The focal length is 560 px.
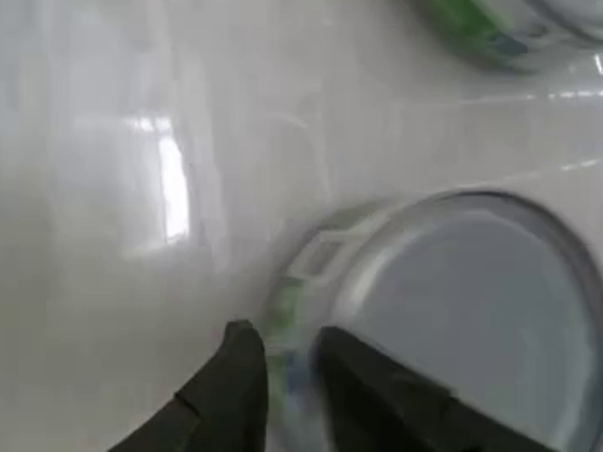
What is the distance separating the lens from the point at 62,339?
119mm

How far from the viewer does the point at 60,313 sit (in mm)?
119

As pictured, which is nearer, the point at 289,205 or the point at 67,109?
the point at 67,109

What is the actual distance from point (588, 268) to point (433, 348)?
0.137 feet

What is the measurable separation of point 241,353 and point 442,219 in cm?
5.7

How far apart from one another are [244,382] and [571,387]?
92 mm

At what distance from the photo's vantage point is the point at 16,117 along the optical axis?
0.12 meters

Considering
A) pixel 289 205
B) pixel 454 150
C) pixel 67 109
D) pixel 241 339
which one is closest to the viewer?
pixel 241 339

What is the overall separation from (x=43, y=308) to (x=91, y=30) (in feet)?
0.21

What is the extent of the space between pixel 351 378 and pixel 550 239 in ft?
0.23

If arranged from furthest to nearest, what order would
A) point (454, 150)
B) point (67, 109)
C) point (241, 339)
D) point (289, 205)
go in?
point (454, 150) > point (289, 205) > point (67, 109) > point (241, 339)

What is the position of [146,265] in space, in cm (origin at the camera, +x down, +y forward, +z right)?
(0.9, 12.7, -3.6)

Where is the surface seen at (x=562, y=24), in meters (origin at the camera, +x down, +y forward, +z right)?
(-0.046, 0.137, 0.060)

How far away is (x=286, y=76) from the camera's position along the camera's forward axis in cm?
14.3

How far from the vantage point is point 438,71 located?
162mm

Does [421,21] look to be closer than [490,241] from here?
No

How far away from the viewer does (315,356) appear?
116mm

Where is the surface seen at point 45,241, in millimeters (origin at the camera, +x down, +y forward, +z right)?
(3, 118, -57)

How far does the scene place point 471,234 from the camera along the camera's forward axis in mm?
125

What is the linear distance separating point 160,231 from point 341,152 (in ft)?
0.17

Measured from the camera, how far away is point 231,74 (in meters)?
0.14

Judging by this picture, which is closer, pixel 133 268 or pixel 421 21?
pixel 133 268

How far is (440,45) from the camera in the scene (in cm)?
16.2
